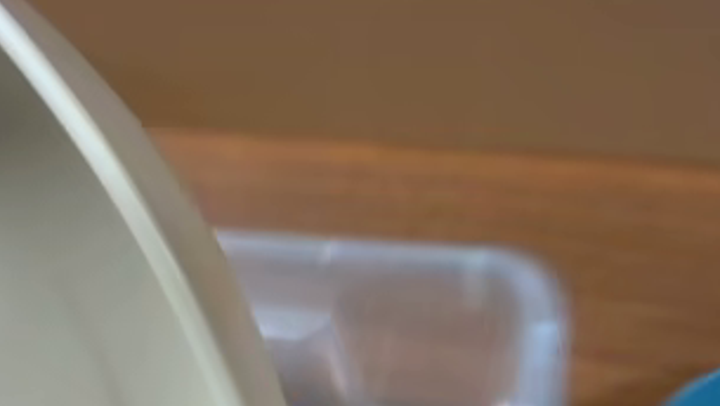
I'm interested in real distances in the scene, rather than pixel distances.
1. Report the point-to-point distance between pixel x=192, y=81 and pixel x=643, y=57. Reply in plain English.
Going straight from pixel x=192, y=81 to pixel x=643, y=57 covers 27.9 centimetres.
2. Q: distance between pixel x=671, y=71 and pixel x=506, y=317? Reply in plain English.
The direct distance between pixel x=671, y=71 and pixel x=506, y=317 works out to 19.9 centimetres.
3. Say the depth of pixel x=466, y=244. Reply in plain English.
Pixel x=466, y=244 appears at a camera distance of 45.6 centimetres.
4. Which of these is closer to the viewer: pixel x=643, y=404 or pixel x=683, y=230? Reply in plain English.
Looking at pixel x=643, y=404 and pixel x=683, y=230, the camera sits closer to pixel x=643, y=404.
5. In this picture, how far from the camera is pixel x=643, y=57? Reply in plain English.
The camera depth at pixel x=643, y=57 is 41.6 centimetres.
